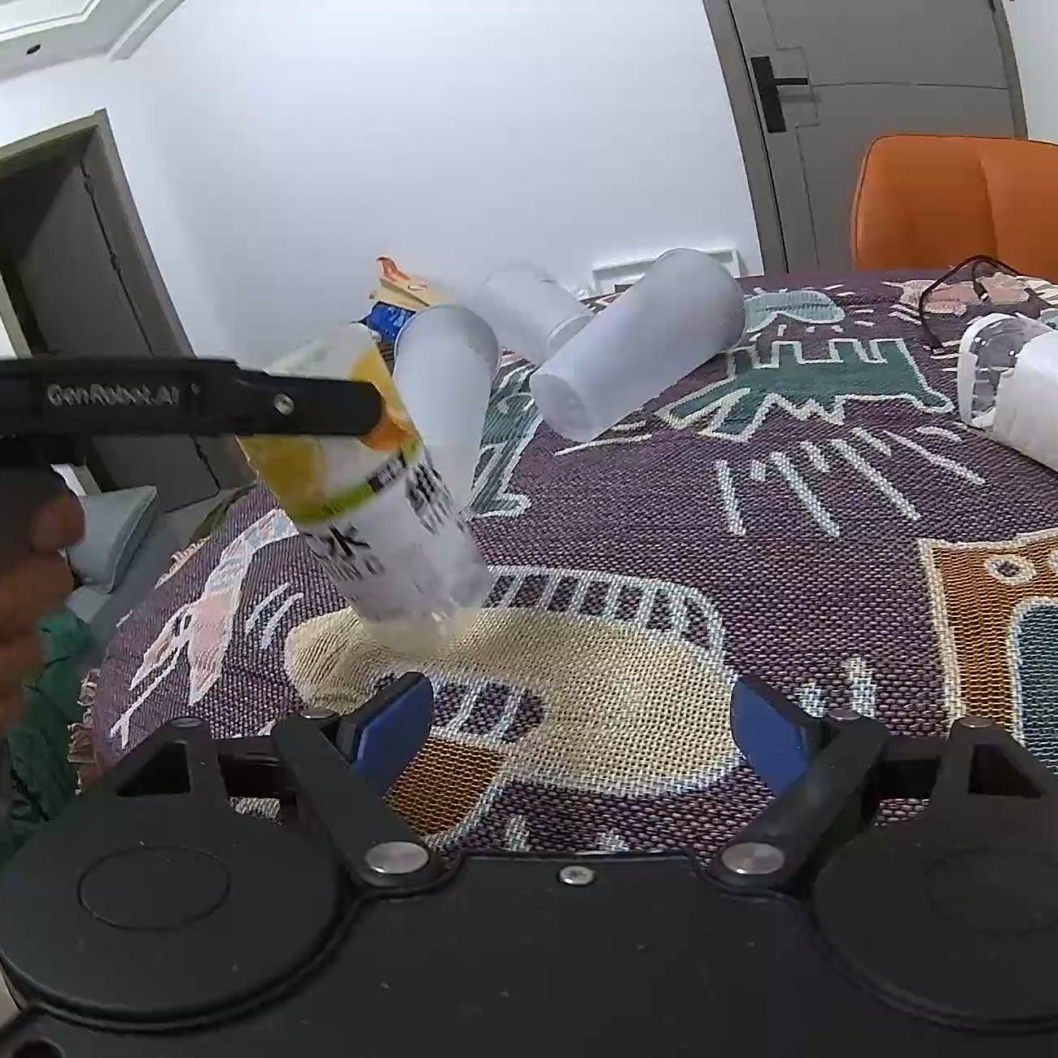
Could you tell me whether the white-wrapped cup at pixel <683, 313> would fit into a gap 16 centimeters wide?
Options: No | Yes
Yes
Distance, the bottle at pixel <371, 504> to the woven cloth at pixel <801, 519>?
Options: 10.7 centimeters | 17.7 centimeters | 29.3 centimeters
17.7 centimeters
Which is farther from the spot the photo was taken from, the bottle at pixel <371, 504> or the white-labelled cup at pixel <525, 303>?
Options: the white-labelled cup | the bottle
the white-labelled cup
